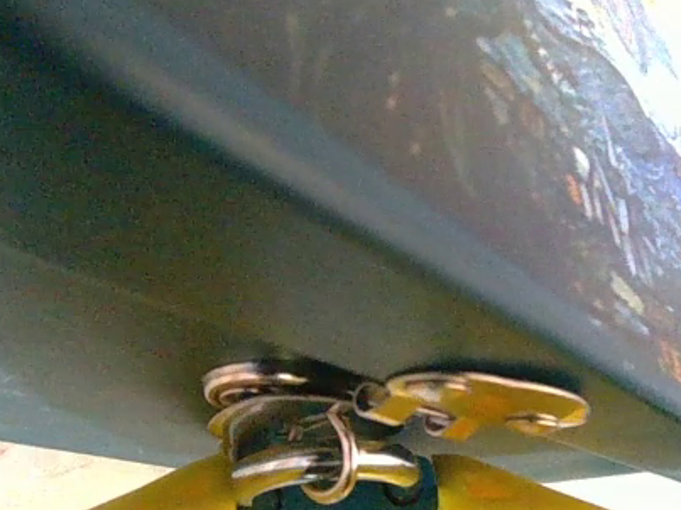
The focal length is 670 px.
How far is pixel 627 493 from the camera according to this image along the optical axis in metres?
0.367

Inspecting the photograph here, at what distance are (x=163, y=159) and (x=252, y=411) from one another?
0.157 feet

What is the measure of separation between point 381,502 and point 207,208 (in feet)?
0.193

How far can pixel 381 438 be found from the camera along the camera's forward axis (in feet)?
0.284

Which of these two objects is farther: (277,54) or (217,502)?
(217,502)

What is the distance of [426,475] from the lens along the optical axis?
0.085 m

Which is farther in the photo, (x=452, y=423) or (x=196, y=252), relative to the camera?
(x=452, y=423)

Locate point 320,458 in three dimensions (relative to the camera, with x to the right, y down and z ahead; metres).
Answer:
(-0.002, 0.023, 0.076)

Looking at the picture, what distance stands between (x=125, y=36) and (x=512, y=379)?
4.7cm

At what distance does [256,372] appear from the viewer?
0.238 feet

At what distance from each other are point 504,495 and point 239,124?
6.0 cm

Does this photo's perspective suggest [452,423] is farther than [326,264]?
Yes

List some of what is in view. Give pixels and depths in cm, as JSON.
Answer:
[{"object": "brass hasp", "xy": [480, 402], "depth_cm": 6.7}, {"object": "starry-night box", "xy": [311, 141], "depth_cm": 3.9}]

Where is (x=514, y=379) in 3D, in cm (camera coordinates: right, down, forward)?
(1.7, 1.2, 6.3)

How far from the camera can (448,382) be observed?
2.48 inches

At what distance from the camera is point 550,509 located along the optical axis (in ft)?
0.243

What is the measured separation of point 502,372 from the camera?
6.2cm

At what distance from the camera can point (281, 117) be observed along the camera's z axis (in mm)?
38
